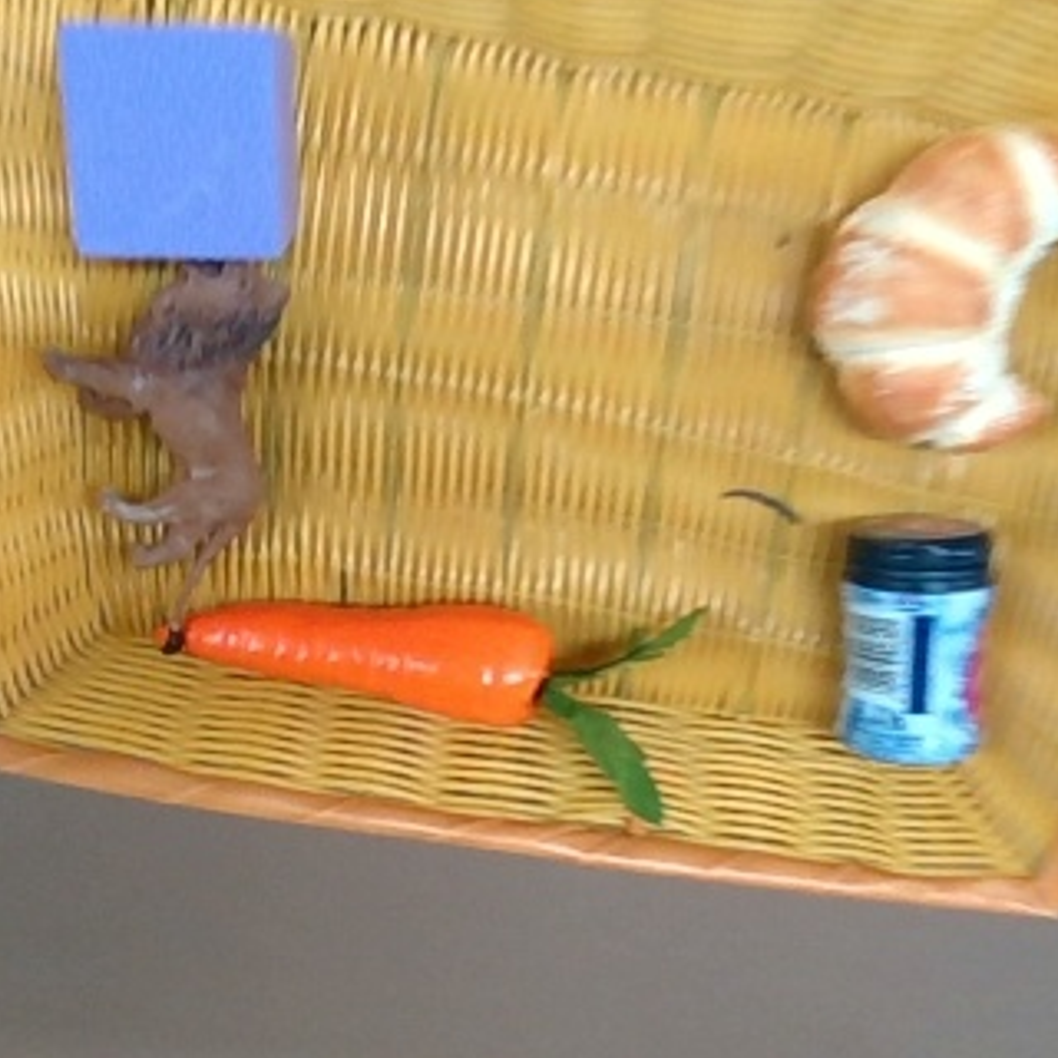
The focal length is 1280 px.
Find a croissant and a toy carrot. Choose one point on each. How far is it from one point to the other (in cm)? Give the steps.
Croissant: at (917, 302), depth ~ 38.3 cm
Toy carrot: at (461, 659), depth ~ 44.2 cm
Gap in the image plane ~ 17.3 cm
Depth gap = 44.2 - 38.3 = 5.9 cm
Total distance = sqrt(gap in the image plane**2 + depth gap**2) = sqrt(17.3**2 + 5.9**2) = 18.3 cm
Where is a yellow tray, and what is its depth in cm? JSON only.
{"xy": [600, 120], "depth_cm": 41.3}
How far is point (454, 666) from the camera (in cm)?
44.2
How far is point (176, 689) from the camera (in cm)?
45.5
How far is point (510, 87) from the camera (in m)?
0.410
